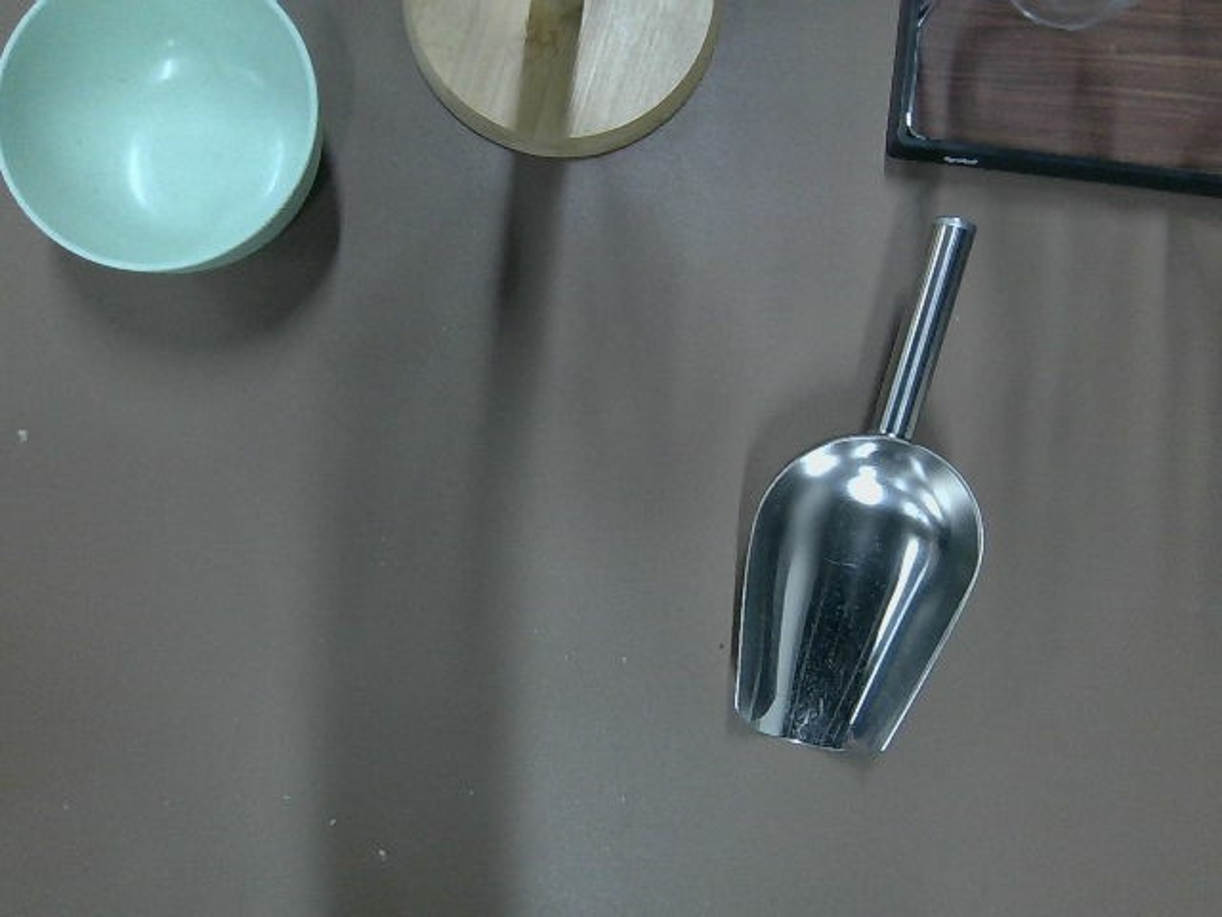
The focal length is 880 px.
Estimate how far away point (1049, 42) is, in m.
0.418
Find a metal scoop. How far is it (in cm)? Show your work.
Position in the image: (867, 533)
Edges: (813, 450), (982, 535)
Apparent size = √((982 - 813)² + (535 - 450)²) = 189 px
Actual size ≈ 8.0 cm
Distance from the camera = focal length · actual size / apparent size = 880 · 8.0 / 189 = 37.2 cm
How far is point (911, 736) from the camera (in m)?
0.409
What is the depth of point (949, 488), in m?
0.368
